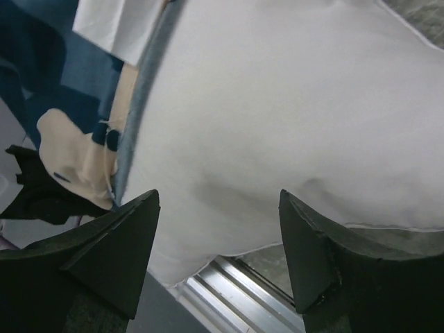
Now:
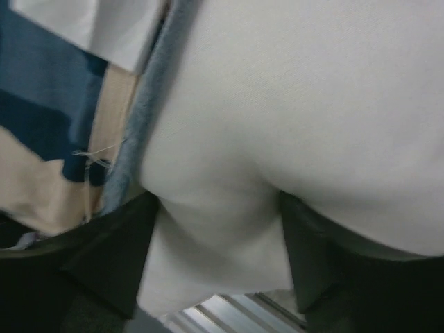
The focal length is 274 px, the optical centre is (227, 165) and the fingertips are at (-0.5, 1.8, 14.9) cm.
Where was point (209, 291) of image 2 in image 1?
[206, 252]
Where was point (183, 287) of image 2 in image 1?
[182, 241]
